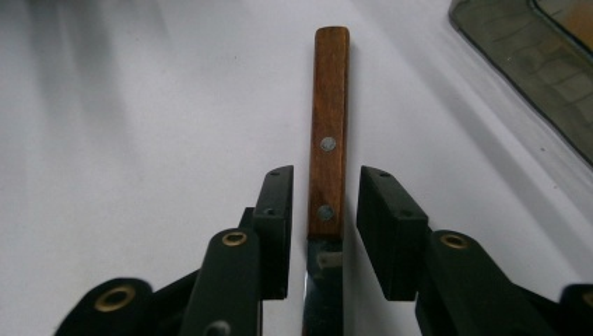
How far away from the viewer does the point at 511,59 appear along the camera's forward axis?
0.402ft

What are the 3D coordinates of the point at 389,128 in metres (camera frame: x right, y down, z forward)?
(0.040, -0.017, 0.131)

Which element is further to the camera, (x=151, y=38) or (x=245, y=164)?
(x=151, y=38)

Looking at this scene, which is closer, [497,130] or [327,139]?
[327,139]

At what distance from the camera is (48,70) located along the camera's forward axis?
0.176 m

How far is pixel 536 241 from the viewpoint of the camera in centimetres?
10.6

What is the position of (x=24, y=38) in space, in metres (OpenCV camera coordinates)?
(-0.171, -0.081, 0.190)

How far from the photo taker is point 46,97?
6.62 inches

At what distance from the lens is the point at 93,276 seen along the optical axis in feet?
0.407

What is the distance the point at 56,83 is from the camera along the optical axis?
171 millimetres

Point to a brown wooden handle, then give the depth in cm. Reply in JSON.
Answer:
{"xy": [329, 112], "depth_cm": 11.0}

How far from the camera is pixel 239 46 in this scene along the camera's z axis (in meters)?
0.162

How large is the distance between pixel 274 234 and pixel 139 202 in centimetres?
9.0

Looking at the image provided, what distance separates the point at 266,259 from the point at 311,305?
23 millimetres

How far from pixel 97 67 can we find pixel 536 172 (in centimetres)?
22.0

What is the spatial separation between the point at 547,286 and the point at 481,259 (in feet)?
0.210

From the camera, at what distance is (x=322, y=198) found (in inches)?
3.73
